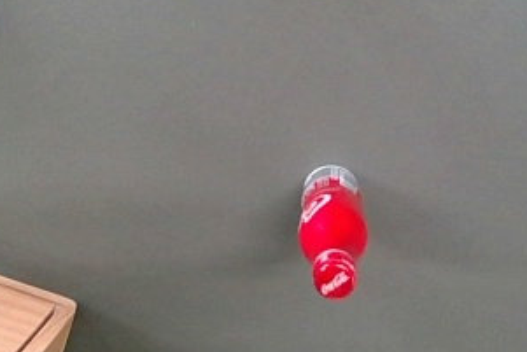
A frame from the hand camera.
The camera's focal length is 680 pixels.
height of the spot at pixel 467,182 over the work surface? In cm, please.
0.0 centimeters
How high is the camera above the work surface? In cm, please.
58.5 centimeters
